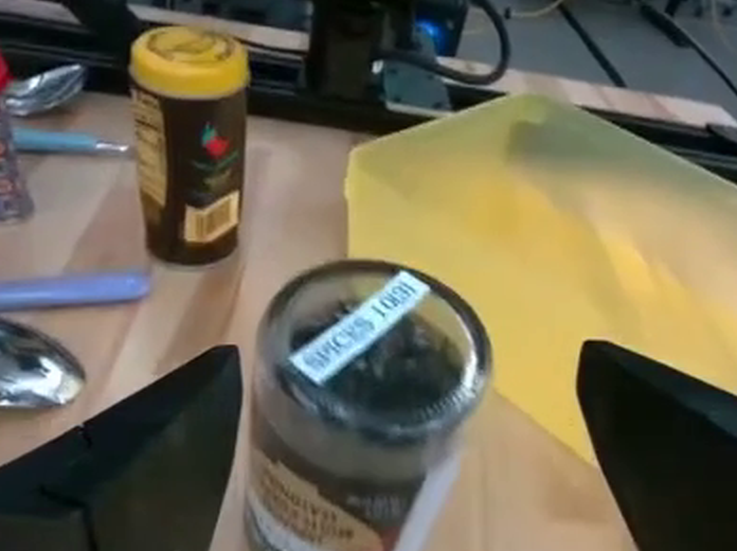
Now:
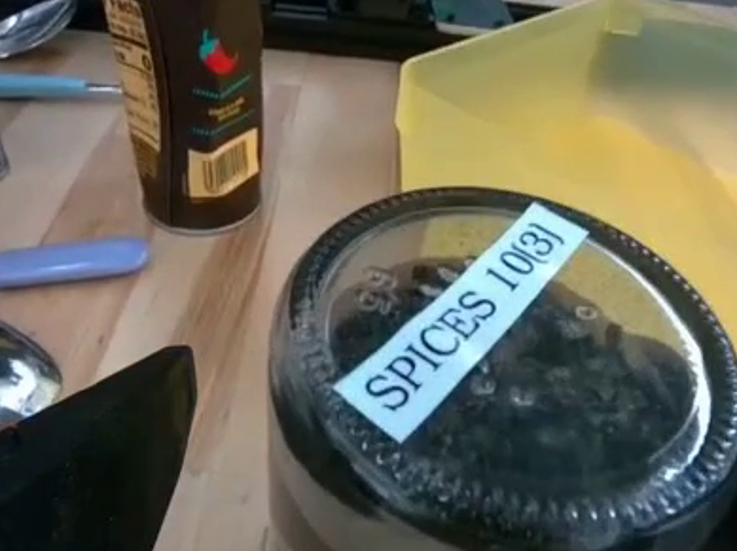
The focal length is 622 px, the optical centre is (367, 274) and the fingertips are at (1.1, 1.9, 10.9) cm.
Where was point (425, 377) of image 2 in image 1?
[332, 356]
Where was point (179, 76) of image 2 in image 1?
[184, 153]
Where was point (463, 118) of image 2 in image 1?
[394, 197]
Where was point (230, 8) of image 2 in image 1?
[226, 109]
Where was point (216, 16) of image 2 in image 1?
[216, 114]
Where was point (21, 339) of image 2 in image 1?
[54, 345]
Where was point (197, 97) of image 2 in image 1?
[197, 169]
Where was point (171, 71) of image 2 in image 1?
[178, 149]
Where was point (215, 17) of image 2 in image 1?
[214, 115]
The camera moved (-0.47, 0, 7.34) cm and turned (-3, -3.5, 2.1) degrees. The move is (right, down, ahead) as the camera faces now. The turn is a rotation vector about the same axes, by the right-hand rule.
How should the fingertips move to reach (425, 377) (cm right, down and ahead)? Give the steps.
In image 1: (332, 356)
Lens distortion: small
With the camera's turn undone = (332, 356) rotated by (3, 3.5, -2.1) degrees = (373, 323)
Parallax in y = 323 - 377 = -54 px
Pixels from centre = 323 - 274 = 49 px
Depth = (focal length × move down - pixels from centre × move ahead) / parallax = (622 × 0 - 49 × 7.34) / (-54) = (0 - 359.66) / (-54) = -359.66 / (-54) = 6.7 cm
Right of the camera = (x - centre x) × depth / focal length = (425 - 367) × 6.7 / 622 = 0.6 cm
Down from the camera = (y - centre y) × depth / focal length = (377 - 274) × 6.7 / 622 = 1.1 cm
Offset = (right, down, depth) - fingertips = (0.6, 1.1, 6.7) - (1.1, 1.9, 10.9) = (-0.5, -0.8, -4.2) cm
If I closed now, would that point be between the fingertips? no
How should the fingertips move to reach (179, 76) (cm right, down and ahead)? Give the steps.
In image 1: (184, 153)
Lens distortion: small
With the camera's turn undone = (184, 153) rotated by (3, 3.5, -2.1) degrees = (218, 127)
Parallax in y = 127 - 76 = 51 px
Pixels from centre = 127 - 274 = -147 px
Depth = (focal length × move down - pixels from centre × move ahead) / parallax = (622 × 0 - (-147) × 7.34) / 51 = (0 - (-1078.98)) / 51 = 1078.98 / 51 = 21.2 cm
Right of the camera = (x - centre x) × depth / focal length = (179 - 367) × 21.2 / 622 = -6.4 cm
Down from the camera = (y - centre y) × depth / focal length = (76 - 274) × 21.2 / 622 = -6.7 cm
Offset = (right, down, depth) - fingertips = (-6.4, -6.7, 21.2) - (1.1, 1.9, 10.9) = (-7.5, -8.6, 10.3) cm
If I closed now, would that point be between the fingertips? no
